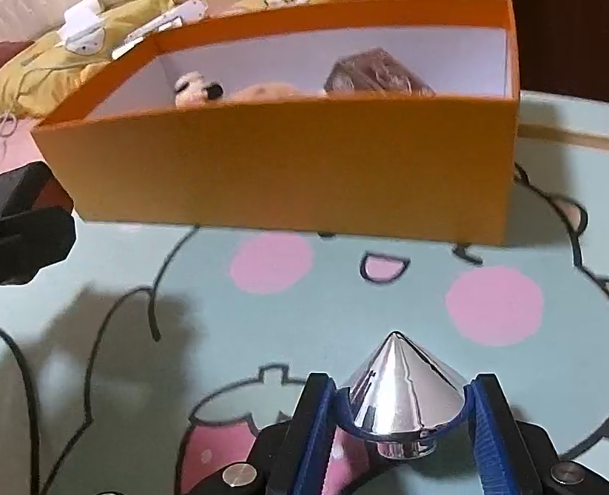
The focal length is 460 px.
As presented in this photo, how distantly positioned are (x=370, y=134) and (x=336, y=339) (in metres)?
0.070

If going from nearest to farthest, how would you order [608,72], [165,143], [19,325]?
1. [165,143]
2. [19,325]
3. [608,72]

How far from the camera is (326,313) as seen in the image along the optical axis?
0.533ft

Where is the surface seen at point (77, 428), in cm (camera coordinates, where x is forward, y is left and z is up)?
(15.1, 9.2, -6.7)

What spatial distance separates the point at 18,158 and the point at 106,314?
0.668 metres

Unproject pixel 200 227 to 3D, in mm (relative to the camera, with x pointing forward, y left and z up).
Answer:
(217, 51, 10)

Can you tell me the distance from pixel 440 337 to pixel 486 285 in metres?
0.028

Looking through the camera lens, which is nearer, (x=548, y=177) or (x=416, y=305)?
(x=416, y=305)

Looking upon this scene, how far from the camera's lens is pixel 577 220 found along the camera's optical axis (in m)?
0.165

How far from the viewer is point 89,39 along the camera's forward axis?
29.68 inches

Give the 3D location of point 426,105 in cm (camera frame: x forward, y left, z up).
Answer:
(13.0, -3.6, 4.4)

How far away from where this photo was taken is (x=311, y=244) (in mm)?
190

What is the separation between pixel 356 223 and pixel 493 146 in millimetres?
63

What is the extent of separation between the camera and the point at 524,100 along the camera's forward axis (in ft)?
0.788

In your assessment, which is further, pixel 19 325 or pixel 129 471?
pixel 19 325

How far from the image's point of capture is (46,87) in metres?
0.737

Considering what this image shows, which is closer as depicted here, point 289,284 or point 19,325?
point 289,284

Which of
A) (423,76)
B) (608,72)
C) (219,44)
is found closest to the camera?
(423,76)

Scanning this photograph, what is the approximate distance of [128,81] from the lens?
0.892 feet

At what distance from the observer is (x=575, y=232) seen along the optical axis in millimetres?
161

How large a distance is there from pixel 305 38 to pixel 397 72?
0.229 ft

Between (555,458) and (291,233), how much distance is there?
0.145 meters

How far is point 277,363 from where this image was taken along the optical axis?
0.152m
